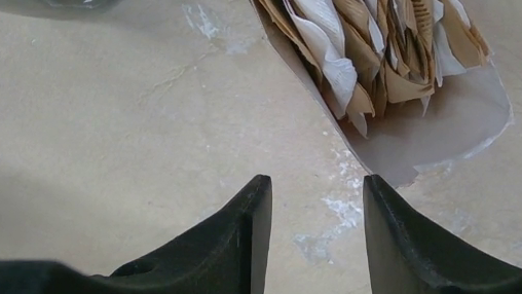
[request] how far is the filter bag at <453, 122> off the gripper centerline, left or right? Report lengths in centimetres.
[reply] right by 5.1
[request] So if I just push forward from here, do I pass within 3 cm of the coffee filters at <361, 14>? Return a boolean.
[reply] false
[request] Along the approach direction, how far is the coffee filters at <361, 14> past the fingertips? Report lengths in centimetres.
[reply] 2.4
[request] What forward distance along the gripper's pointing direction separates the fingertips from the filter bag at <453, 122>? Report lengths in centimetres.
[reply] 2.5
